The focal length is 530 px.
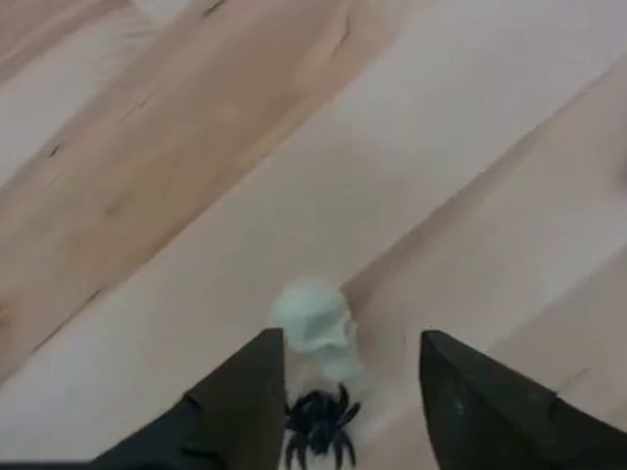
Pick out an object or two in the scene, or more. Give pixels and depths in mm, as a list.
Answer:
- black spider (318, 428): 166 mm
- pale skull (318, 316): 151 mm

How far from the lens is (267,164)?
15.1 centimetres

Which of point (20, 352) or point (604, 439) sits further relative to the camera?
point (20, 352)

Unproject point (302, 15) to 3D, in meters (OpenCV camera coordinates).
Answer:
(-0.003, -0.058, 0.144)

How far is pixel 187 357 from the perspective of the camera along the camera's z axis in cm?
16.2

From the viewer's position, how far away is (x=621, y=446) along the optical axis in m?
0.061

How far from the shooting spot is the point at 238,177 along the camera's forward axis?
15.2 cm

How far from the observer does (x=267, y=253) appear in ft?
0.513

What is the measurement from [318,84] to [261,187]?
0.033m

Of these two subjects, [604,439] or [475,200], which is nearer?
[604,439]

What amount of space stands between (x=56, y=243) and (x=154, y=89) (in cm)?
5.3

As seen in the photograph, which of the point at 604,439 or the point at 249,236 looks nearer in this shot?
the point at 604,439

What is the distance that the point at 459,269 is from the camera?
159mm

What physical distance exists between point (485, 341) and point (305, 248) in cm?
6.4

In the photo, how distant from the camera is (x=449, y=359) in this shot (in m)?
0.089

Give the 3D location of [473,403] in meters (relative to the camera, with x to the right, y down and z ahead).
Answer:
(0.024, 0.025, 0.078)

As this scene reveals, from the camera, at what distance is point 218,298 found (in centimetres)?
15.9

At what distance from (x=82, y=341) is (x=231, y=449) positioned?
118 mm
